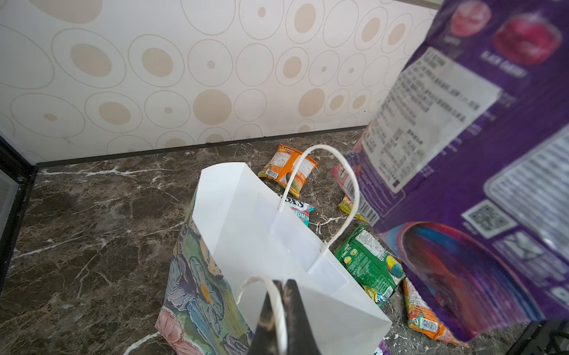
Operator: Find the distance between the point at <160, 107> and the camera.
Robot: 50.0 cm.
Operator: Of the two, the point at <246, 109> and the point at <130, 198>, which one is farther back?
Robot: The point at <246, 109>.
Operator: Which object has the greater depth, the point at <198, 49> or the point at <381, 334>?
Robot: The point at <198, 49>.
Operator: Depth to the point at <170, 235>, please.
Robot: 42.7 cm.
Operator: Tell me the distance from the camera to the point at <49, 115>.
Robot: 41.8 cm.
